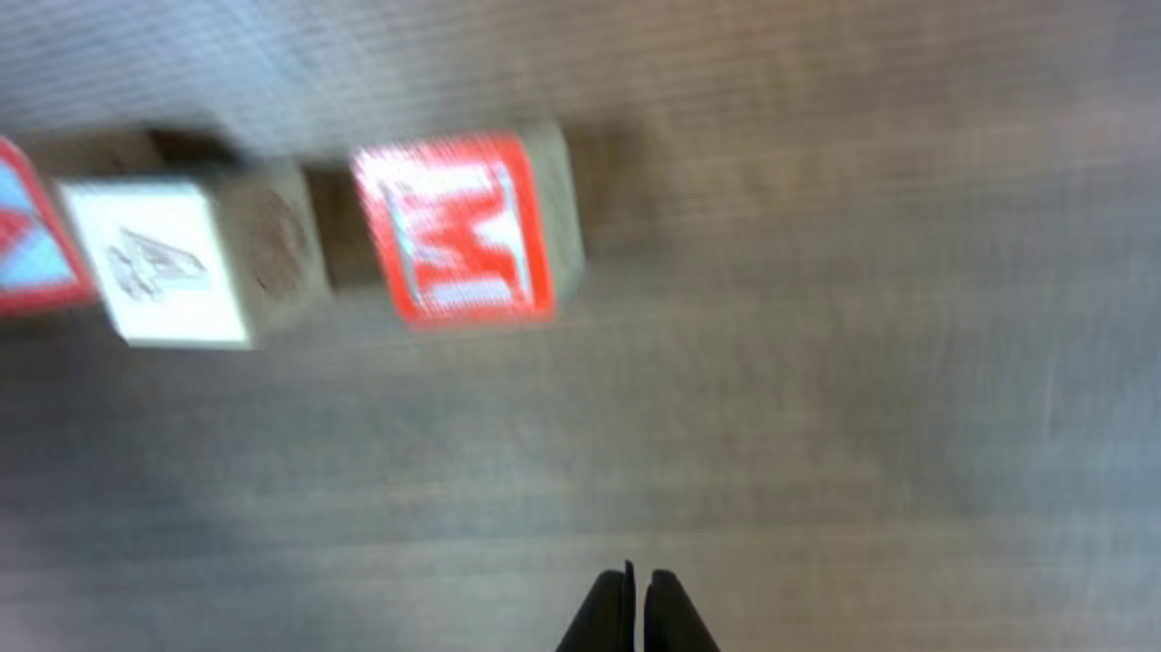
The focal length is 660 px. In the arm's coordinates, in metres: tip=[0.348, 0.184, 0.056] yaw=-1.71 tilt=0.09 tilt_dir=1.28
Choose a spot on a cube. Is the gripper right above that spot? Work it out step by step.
Cube: pixel (204, 250)
Spot straight below the gripper: (663, 397)
Error right in the image ≈ -0.081 m
Error up in the image ≈ 0.041 m
Image right, in the arm's axes = (cos(yaw), sin(yaw)) = (cos(-1.71), sin(-1.71)) = (-0.139, -0.990)
Image up, in the arm's axes = (-sin(yaw), cos(yaw)) = (0.990, -0.139)
Move = error right · image right + error up · image up = -0.081 · (-0.139, -0.990) + 0.041 · (0.990, -0.139) = (0.052, 0.074) m
New position = tip + move = (0.348, 0.184) + (0.052, 0.074) = (0.400, 0.258) m
Length of the move = √(0.052² + 0.074²) = 0.090 m
Lined up (within 0.02 m)? 0.090 ≥ 0.02, so no
